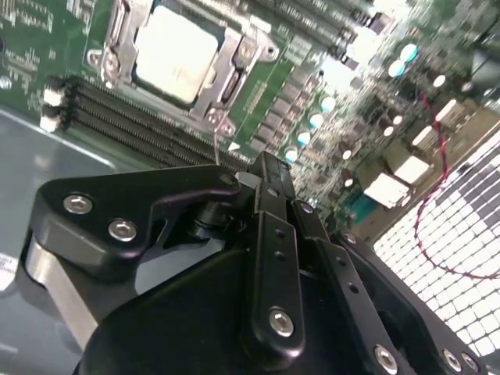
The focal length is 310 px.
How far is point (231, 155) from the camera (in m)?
0.22
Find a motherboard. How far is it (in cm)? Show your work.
Location: (323, 85)
Opposite edges: (20, 113), (475, 113)
Apparent size = 475 - 20 = 455 px
Actual size: about 29.8 cm
Depth = focal length * actual size / apparent size = 310 * 29.8 / 455 = 20.3 cm
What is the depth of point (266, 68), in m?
0.19
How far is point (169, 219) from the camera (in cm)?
9.3
